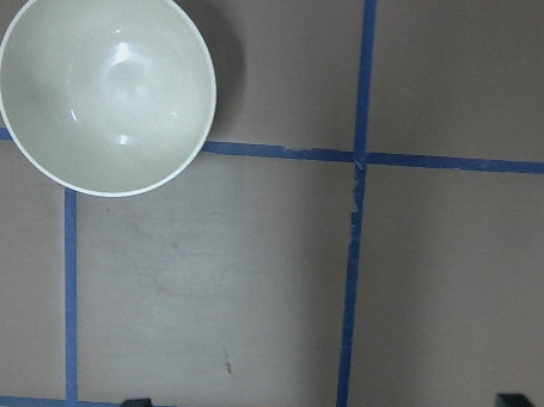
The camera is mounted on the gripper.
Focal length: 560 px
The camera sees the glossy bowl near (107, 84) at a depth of 18 inches.
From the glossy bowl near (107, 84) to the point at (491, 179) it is 13 inches.
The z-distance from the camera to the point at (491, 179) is 18 inches.
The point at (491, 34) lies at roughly 17 inches from the camera.
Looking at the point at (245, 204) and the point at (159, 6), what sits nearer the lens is the point at (159, 6).
